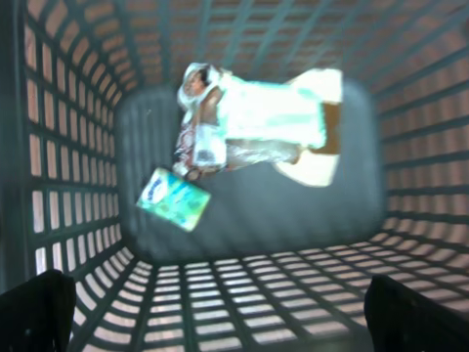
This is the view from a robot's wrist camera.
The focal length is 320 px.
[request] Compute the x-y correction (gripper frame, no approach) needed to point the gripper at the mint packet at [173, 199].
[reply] Left 2.0 in / down 4.8 in
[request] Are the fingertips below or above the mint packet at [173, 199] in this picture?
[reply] Below
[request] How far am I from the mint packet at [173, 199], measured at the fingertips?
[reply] Approx. 11.4 in
